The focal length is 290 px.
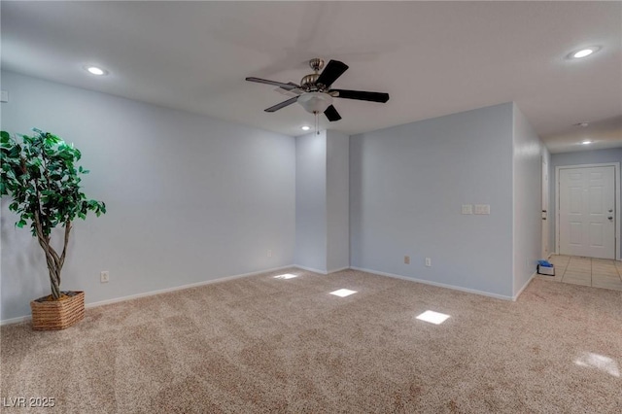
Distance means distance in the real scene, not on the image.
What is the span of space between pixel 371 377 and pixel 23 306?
342 centimetres

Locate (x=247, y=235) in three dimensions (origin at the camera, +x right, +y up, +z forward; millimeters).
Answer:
(-1038, -468, 4664)

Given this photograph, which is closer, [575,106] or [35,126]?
[35,126]

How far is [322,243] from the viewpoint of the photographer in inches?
192

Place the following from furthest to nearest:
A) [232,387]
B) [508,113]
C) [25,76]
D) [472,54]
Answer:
[508,113]
[25,76]
[472,54]
[232,387]

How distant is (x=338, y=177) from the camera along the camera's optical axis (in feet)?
16.6

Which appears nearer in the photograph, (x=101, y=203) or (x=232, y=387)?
(x=232, y=387)

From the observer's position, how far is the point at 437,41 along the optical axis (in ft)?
7.22

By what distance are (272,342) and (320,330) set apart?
464mm

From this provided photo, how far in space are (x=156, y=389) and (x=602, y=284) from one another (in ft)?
19.0

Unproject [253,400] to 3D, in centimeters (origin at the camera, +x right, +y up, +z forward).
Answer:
(-35, -117, 172)

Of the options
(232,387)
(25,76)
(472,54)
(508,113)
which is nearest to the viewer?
(232,387)

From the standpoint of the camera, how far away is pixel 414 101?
11.4 ft

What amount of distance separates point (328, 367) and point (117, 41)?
295 centimetres

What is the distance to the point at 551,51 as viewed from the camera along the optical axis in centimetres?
233

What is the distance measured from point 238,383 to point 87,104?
3.34 meters

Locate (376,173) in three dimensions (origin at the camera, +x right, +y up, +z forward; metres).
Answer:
(1.12, 0.57, 4.86)

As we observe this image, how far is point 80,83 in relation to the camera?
3.03m

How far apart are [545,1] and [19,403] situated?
13.1 ft

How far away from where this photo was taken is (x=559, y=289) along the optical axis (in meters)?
3.96

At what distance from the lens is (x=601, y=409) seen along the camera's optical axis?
5.41 feet

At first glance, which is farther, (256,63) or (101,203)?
(101,203)

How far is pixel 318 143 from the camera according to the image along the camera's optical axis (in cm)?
496
